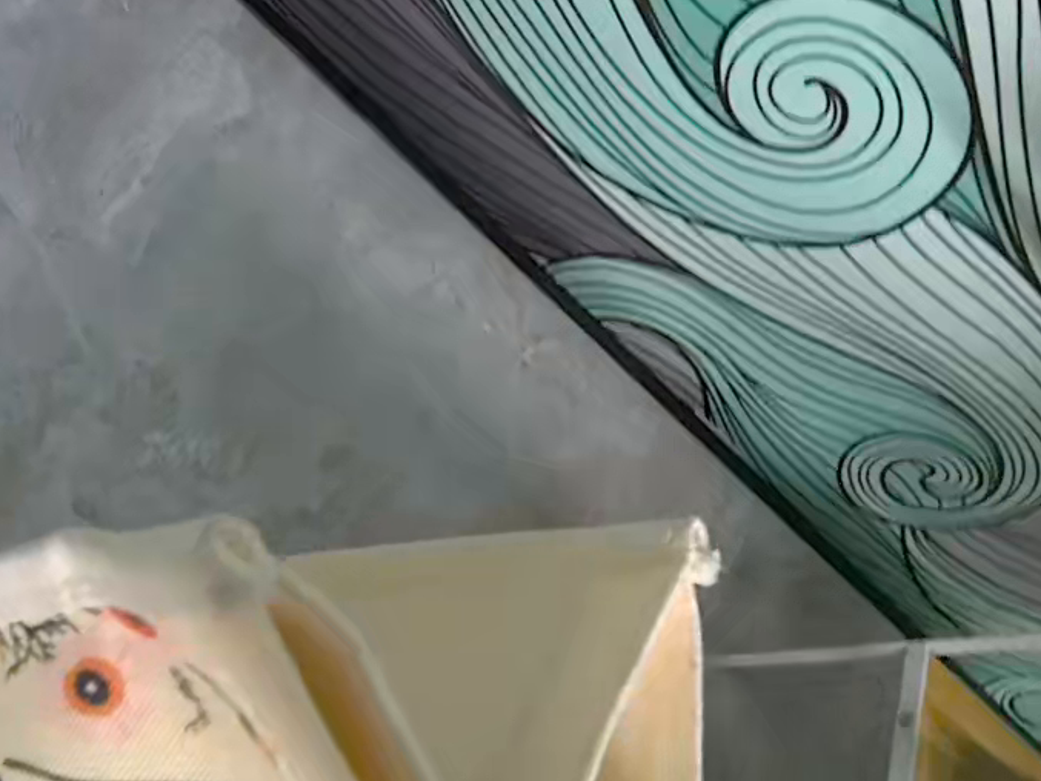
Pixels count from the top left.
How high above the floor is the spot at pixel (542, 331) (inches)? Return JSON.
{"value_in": 0.0}

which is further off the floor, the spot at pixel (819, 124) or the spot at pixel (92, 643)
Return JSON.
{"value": "spot at pixel (92, 643)"}

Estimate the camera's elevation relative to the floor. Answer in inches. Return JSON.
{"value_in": 16.9}

